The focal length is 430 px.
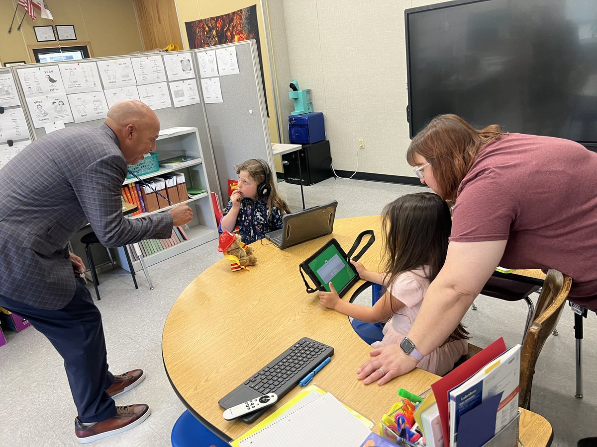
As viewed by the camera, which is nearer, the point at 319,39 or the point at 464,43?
the point at 464,43

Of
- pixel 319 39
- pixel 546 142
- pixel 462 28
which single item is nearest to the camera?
pixel 546 142

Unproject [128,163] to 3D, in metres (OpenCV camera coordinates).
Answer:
(-0.75, -0.27, 1.88)

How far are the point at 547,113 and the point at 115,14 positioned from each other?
6.73m

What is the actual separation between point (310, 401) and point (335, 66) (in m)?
4.56

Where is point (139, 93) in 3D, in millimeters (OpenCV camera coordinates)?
(-1342, -1095, 3586)

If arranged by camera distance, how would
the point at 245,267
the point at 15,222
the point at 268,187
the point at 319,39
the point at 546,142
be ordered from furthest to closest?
the point at 319,39
the point at 268,187
the point at 245,267
the point at 15,222
the point at 546,142

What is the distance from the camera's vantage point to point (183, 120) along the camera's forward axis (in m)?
3.97

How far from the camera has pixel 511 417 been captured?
31.7 inches

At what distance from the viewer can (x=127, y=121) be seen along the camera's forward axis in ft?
5.75

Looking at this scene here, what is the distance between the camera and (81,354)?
1.77 meters

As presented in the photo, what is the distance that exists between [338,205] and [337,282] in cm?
291

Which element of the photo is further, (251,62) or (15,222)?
(251,62)

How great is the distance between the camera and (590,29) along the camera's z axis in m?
2.62

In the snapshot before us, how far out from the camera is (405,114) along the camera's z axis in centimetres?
452

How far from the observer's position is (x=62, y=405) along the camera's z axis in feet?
7.18

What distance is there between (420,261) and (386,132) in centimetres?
365

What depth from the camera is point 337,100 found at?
514 centimetres

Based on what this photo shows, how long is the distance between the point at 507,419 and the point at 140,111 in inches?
65.6

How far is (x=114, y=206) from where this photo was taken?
1632 mm

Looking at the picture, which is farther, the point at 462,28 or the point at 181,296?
the point at 462,28

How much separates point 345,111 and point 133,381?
3866mm

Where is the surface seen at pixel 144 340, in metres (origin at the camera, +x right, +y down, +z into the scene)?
(-0.95, 0.72, 2.63)
